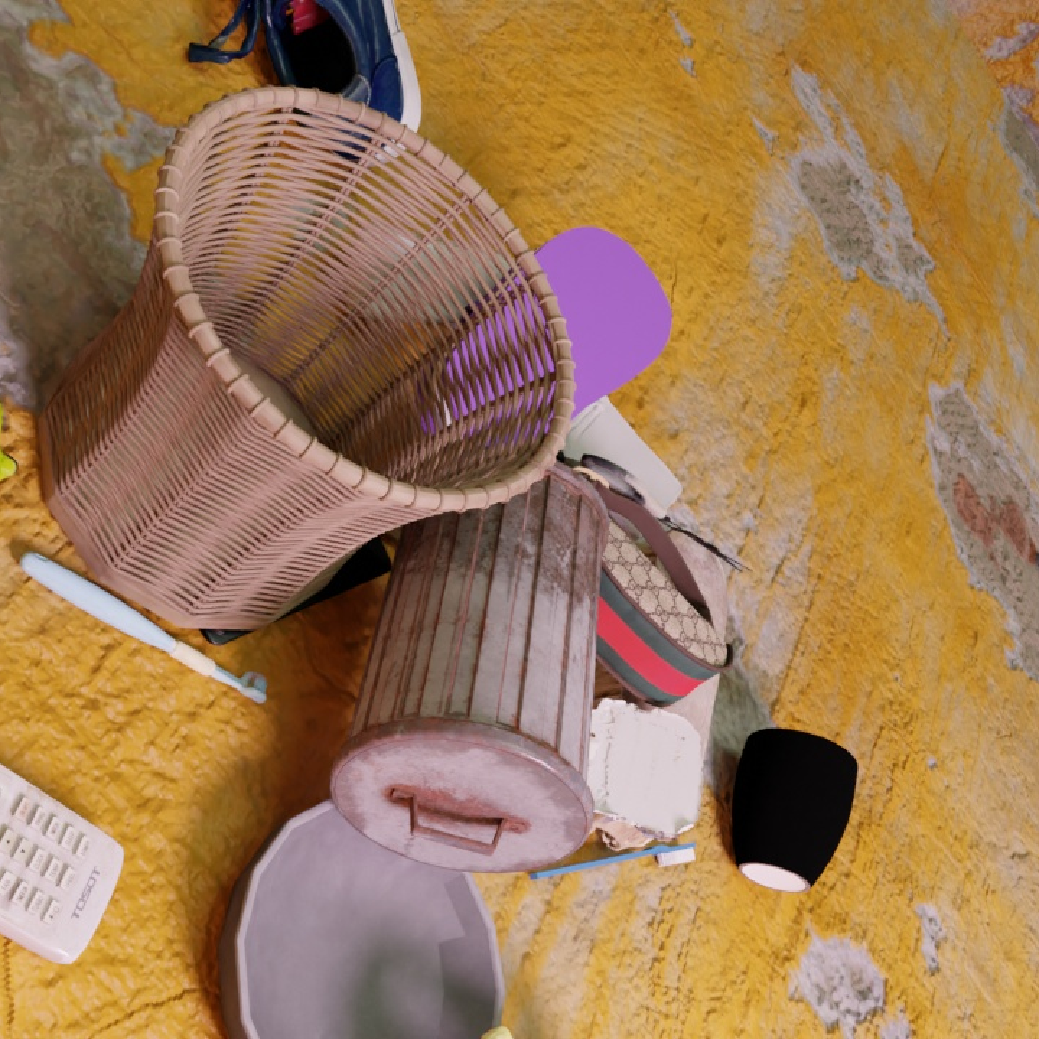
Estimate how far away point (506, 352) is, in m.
0.818
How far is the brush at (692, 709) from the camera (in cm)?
94.3
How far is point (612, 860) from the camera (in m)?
0.867
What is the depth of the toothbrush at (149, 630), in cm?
69.2
